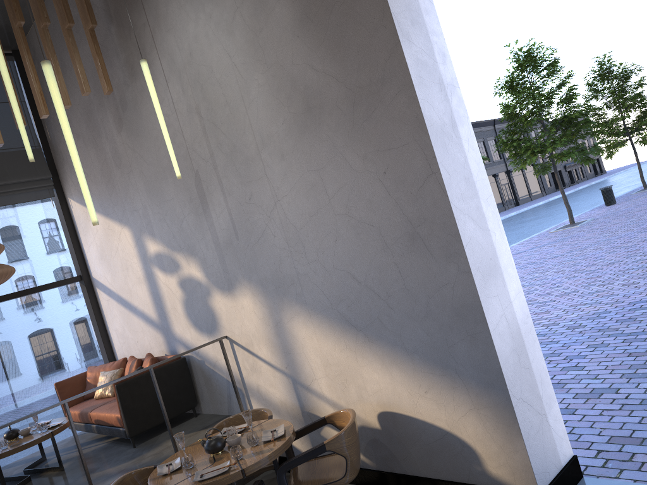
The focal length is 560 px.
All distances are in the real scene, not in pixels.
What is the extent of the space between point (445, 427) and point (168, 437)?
127 inches

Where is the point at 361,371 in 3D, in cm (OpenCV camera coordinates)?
(29, 100, 432)

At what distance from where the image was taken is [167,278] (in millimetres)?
6286

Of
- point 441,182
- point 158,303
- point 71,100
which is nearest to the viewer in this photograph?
point 441,182

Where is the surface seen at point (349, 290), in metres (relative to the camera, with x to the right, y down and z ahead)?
(0.19, 0.36, 4.21)

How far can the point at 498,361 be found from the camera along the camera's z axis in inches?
134

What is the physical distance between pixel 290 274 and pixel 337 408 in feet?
3.86

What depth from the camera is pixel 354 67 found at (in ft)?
12.1

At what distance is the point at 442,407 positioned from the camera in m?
3.81

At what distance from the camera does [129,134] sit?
6.16 meters

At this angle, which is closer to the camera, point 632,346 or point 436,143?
point 436,143

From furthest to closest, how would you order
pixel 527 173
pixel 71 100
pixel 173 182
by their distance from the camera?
1. pixel 527 173
2. pixel 71 100
3. pixel 173 182

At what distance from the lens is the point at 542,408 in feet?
11.8

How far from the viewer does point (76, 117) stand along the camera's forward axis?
23.2 feet

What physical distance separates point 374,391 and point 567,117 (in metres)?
17.1

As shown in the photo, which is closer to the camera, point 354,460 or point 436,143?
point 436,143

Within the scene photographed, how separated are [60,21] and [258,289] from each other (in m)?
3.40

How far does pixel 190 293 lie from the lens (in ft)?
19.6

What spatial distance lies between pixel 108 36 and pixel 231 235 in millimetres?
2716

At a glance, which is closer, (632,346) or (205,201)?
(205,201)

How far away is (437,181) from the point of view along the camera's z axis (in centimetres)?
344

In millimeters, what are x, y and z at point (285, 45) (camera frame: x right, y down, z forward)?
(-276, -1450, 4114)

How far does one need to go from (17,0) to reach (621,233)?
556 inches
